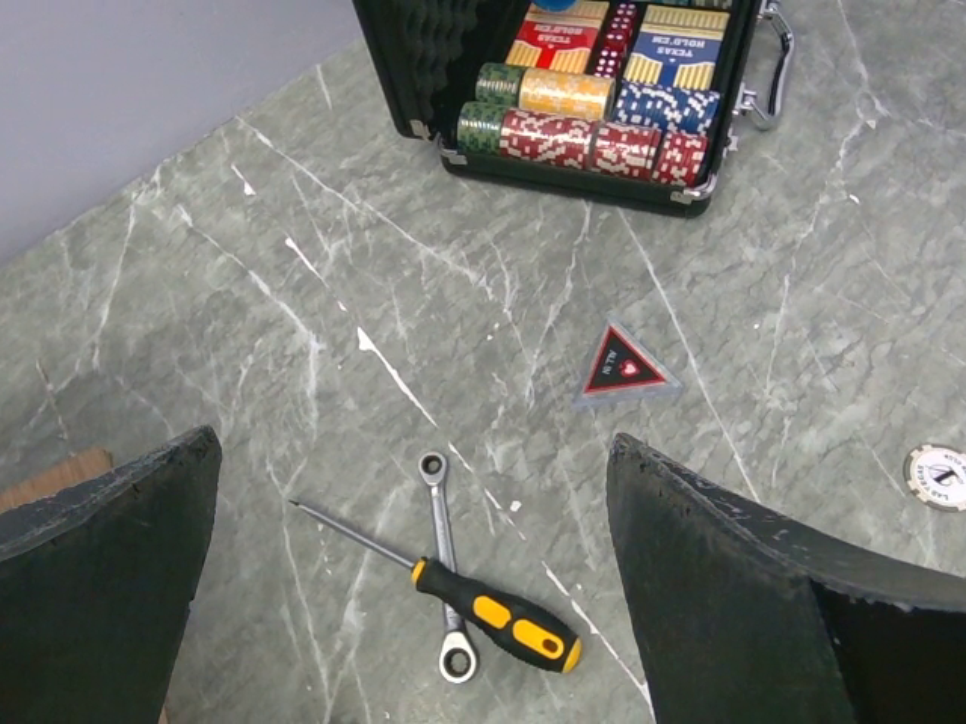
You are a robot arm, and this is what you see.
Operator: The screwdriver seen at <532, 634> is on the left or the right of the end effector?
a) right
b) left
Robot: a)
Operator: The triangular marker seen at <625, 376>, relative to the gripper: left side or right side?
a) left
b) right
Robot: b)
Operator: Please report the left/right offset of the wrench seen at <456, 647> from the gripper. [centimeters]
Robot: 1.6 cm right
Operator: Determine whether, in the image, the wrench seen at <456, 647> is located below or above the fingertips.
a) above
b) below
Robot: b)
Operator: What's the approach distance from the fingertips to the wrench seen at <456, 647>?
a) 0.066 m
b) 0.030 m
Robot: b)
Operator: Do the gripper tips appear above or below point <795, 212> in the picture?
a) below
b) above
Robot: a)
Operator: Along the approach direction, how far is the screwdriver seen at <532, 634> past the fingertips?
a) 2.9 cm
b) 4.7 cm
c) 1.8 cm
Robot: a)
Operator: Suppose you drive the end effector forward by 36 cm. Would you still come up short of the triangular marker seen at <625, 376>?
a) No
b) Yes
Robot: a)
